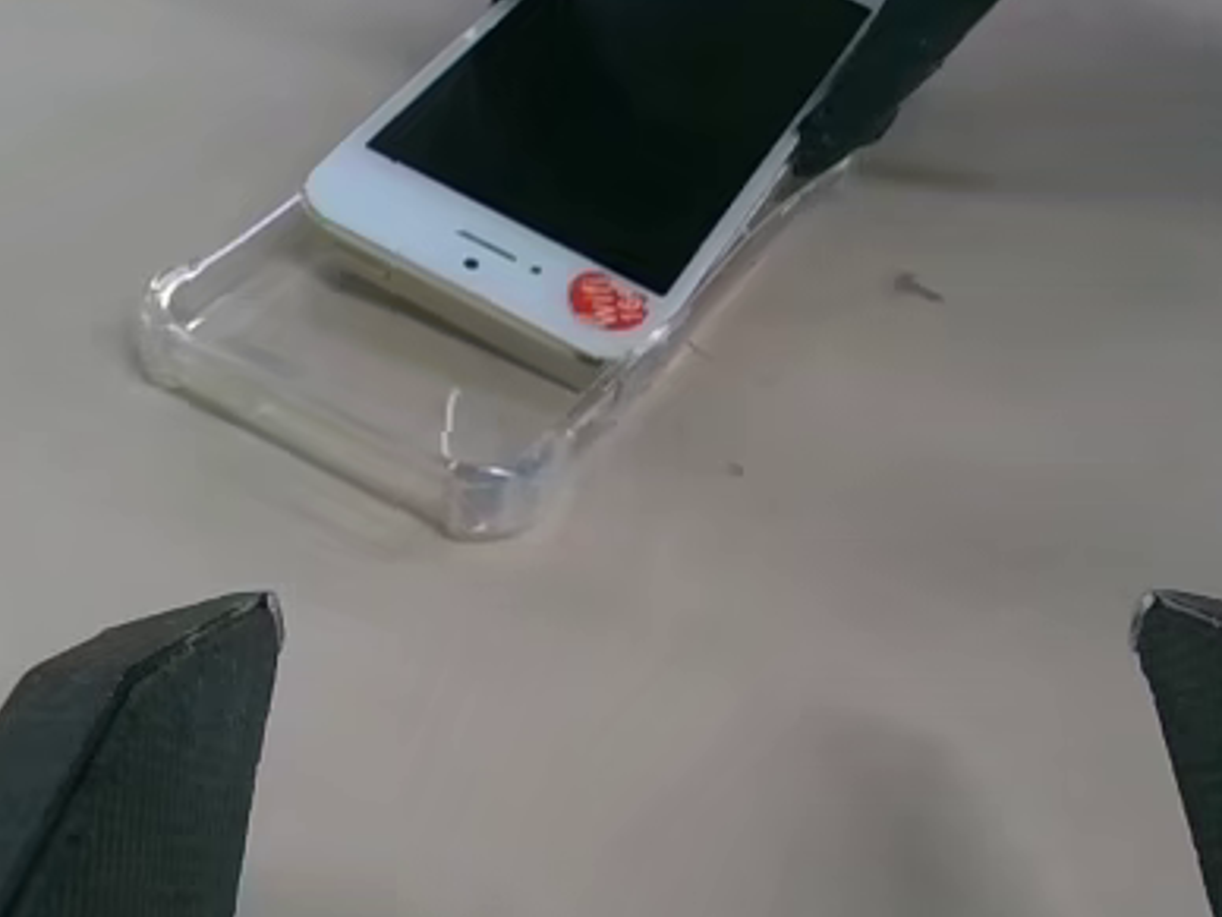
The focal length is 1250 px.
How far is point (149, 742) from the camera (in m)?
0.07
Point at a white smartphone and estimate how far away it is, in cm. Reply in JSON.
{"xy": [552, 187], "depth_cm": 17.2}
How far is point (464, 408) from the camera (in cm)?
15.7
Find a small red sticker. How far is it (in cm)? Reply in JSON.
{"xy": [603, 300], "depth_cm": 16.1}
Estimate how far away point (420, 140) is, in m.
0.17
